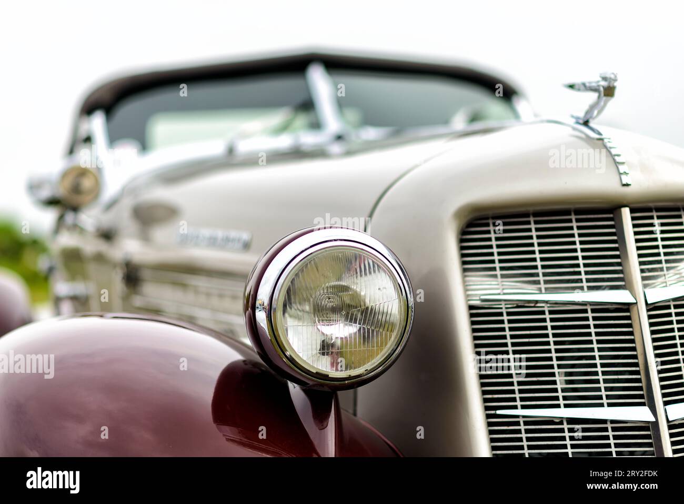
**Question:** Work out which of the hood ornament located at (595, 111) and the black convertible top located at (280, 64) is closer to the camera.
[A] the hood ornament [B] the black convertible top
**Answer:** [A]

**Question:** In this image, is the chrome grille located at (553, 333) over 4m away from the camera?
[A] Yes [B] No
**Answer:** [B]

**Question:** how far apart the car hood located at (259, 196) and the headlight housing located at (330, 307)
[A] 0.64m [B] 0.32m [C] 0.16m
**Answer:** [A]

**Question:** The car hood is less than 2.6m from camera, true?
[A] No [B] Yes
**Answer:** [B]

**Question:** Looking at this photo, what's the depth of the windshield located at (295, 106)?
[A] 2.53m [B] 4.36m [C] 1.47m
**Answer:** [A]

